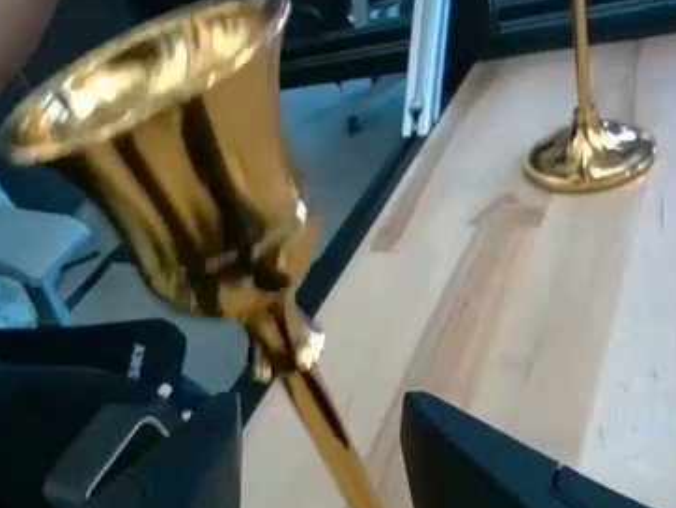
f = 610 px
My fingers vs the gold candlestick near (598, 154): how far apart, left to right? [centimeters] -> 16.2 centimetres right
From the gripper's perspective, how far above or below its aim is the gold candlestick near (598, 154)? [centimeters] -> 2.6 centimetres up
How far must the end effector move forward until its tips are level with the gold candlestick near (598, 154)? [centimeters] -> ~24.0 centimetres
